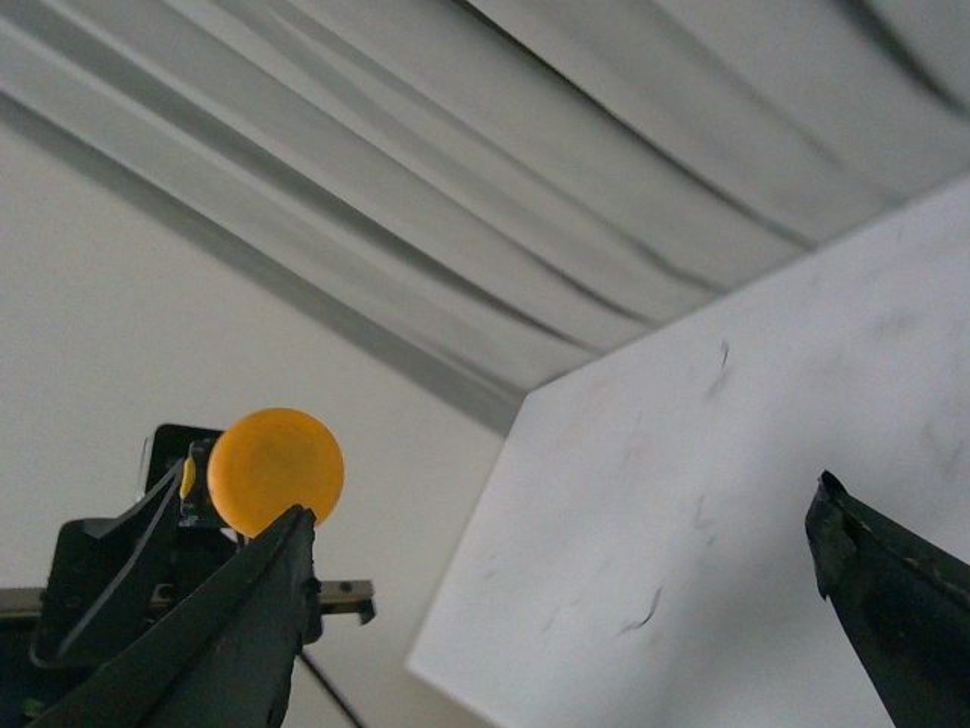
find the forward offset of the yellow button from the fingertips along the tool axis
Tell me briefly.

Around 75 mm forward.

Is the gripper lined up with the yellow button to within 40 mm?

No.

